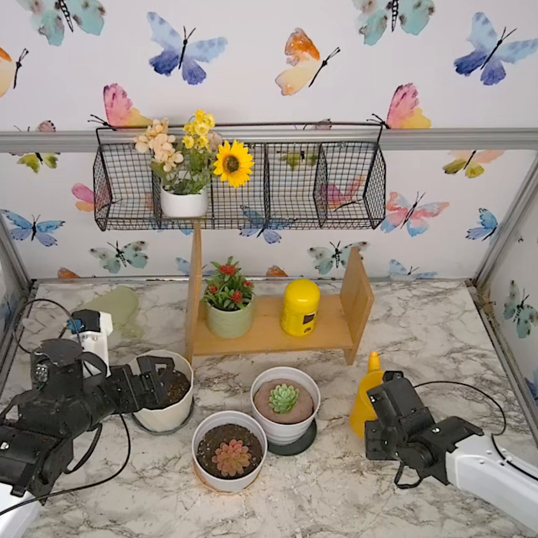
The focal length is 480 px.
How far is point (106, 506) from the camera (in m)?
0.882
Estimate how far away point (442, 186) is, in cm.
104.4
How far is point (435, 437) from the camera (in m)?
0.622
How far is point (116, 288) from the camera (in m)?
1.232
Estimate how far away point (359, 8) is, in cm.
80.1
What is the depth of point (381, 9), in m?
0.800
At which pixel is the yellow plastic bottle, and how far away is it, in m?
(302, 297), 0.959 m
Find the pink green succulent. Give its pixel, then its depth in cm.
(230, 458), 82.4 cm
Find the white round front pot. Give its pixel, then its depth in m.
(230, 446), 0.834 m
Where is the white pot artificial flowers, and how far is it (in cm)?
(188, 163), 88.5 cm
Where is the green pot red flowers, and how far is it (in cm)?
(228, 295), 93.8 cm
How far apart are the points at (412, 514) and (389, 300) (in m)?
0.534
